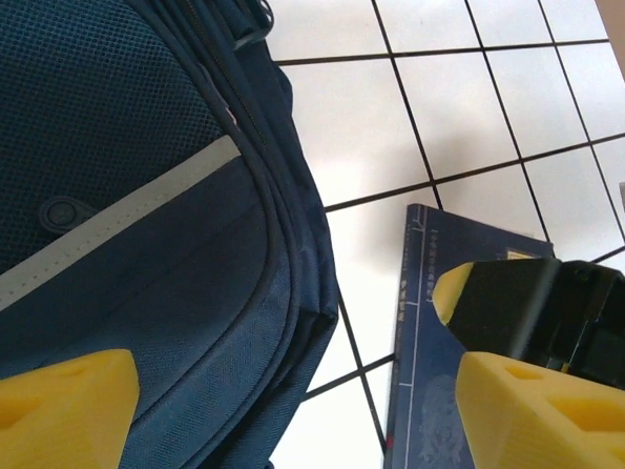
Would tapping the large navy-blue fabric backpack seen at <141, 213> from the left move it closer to the middle of the image?
Answer: yes
If the image were cropped to keep only x >= width / 2, would the part of the large navy-blue fabric backpack seen at <141, 213> be cut out?
Answer: yes
